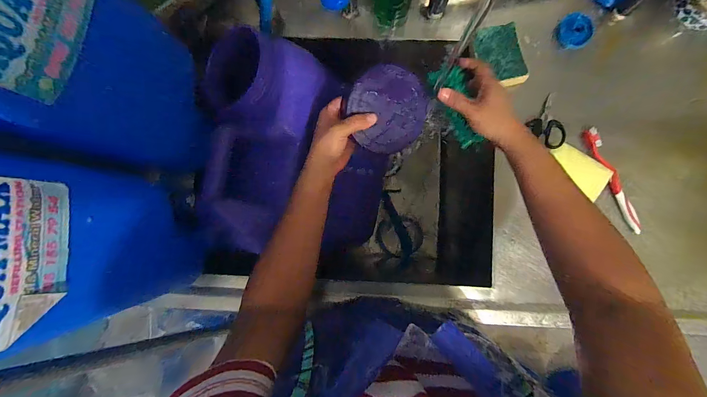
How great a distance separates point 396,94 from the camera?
40.6 centimetres

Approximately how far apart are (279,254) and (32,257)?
0.225m

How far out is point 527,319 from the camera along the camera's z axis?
485 mm

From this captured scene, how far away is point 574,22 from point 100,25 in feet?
2.130

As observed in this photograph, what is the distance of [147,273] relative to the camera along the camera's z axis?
414 mm

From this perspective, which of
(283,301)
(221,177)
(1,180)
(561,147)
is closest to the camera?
(1,180)

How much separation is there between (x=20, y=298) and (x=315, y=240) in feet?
0.916

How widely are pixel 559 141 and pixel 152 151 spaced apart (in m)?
0.602

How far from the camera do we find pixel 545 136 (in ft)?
1.600

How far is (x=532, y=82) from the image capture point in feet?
1.773

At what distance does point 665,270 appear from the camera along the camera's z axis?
53.7cm

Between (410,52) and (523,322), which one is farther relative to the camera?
(410,52)

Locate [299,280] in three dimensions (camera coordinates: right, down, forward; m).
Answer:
(-0.073, 0.111, 0.405)

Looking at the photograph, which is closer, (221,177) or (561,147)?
(221,177)

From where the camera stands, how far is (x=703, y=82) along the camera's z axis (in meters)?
0.523

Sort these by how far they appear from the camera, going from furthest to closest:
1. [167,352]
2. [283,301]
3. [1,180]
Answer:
[167,352], [283,301], [1,180]

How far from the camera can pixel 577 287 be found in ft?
1.041

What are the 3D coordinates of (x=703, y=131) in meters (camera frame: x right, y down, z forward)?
(0.617, -0.118, 0.528)

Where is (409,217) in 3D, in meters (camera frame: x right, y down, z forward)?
(0.159, 0.055, 0.851)

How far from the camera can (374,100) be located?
401 mm

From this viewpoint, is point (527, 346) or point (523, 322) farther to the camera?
point (527, 346)

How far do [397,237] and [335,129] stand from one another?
526 millimetres

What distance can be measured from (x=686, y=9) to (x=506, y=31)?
292mm
